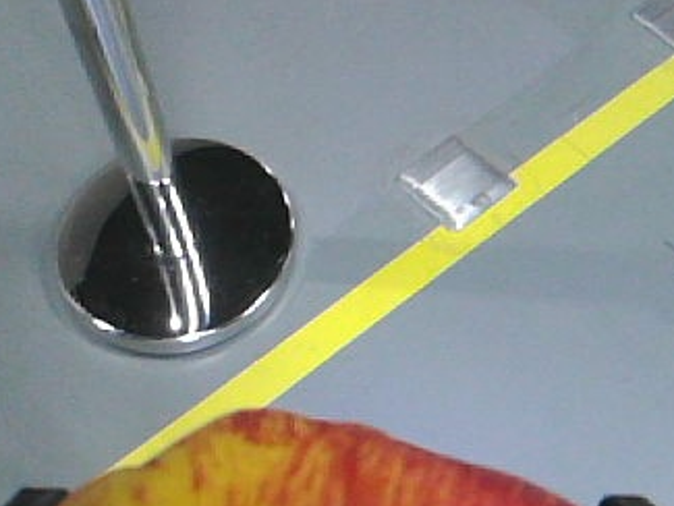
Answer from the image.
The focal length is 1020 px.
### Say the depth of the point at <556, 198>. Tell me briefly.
The point at <556, 198> sits about 1.35 m away.

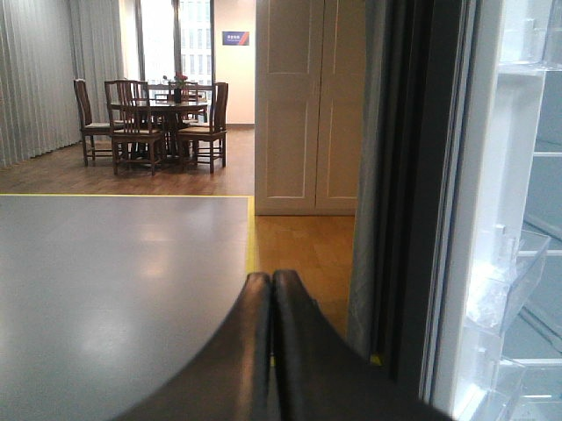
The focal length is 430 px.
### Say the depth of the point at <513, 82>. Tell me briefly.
The point at <513, 82> sits about 0.71 m away.

